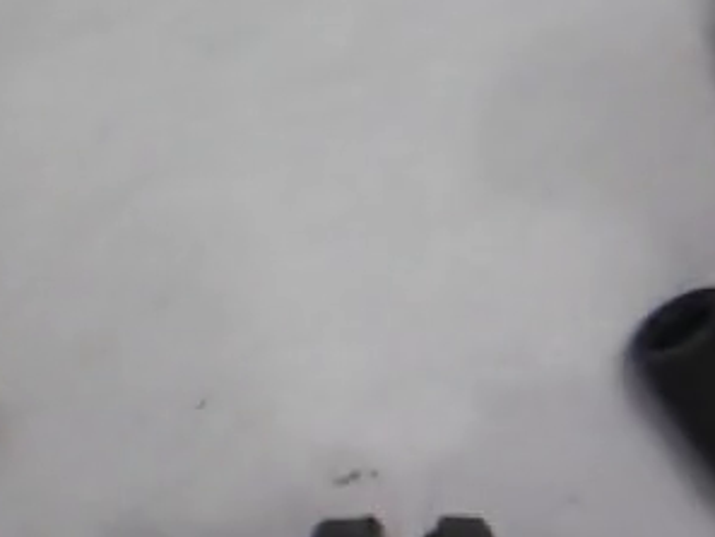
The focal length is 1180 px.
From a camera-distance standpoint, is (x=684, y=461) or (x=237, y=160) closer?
(x=237, y=160)

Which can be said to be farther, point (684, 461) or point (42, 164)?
point (684, 461)

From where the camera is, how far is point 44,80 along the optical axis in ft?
0.54

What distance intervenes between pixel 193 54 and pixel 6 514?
0.236 ft

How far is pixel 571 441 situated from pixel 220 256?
0.07 metres

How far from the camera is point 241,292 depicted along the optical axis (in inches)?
6.90

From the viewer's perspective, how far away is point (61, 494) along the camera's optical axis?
0.578 ft

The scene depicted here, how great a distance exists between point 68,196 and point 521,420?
78 millimetres

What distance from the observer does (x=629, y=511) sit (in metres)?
0.20

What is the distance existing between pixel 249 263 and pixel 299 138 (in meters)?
0.02

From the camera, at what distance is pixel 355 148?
17.4 centimetres

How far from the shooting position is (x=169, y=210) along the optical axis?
17.0 centimetres

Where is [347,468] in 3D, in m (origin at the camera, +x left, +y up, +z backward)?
(0.001, -0.031, -0.185)

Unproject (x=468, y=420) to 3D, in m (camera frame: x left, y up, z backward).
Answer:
(-0.018, -0.024, -0.187)

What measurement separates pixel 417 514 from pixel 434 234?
45 mm

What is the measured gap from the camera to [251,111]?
0.557ft

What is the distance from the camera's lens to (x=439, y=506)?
18.9cm

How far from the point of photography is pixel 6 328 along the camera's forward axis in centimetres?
16.9

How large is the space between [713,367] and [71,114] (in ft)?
0.33

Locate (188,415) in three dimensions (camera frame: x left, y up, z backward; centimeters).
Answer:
(2.5, -2.2, -17.8)
